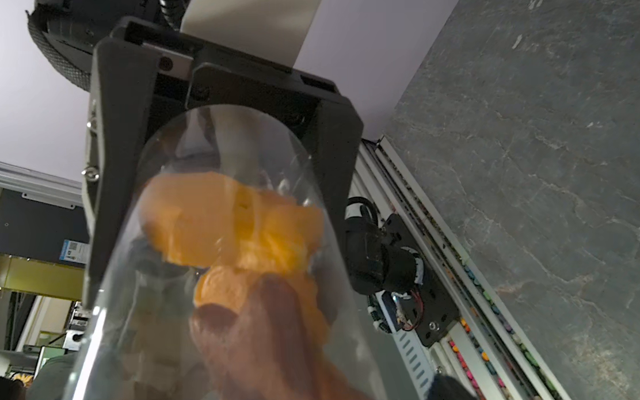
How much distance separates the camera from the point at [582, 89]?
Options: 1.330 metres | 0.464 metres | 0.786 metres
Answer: 0.464 metres
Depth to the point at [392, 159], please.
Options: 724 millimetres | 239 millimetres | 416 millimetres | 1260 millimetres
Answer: 724 millimetres
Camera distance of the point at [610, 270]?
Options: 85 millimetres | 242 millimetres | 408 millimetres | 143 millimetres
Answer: 408 millimetres
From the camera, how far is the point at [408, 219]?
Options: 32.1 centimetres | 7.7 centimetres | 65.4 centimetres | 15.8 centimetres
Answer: 65.4 centimetres
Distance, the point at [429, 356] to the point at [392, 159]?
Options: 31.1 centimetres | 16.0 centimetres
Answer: 31.1 centimetres
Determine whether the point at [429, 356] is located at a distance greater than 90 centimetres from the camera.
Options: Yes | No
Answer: No
